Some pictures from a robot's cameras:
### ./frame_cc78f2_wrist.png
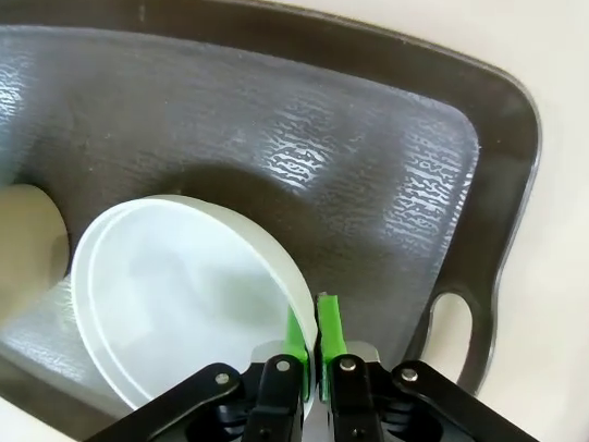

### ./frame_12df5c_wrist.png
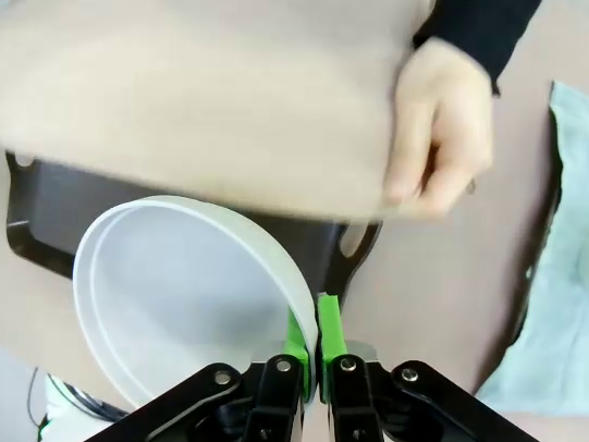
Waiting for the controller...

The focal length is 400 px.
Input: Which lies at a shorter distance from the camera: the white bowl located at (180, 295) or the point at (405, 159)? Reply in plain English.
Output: The closer one is the white bowl located at (180, 295).
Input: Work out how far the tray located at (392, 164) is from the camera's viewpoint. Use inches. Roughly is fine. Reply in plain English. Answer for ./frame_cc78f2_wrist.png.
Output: 7 inches from the camera.
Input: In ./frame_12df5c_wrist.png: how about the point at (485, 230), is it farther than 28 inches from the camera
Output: No
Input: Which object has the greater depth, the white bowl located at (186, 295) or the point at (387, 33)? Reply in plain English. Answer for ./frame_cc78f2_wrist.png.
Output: That would be the white bowl located at (186, 295).
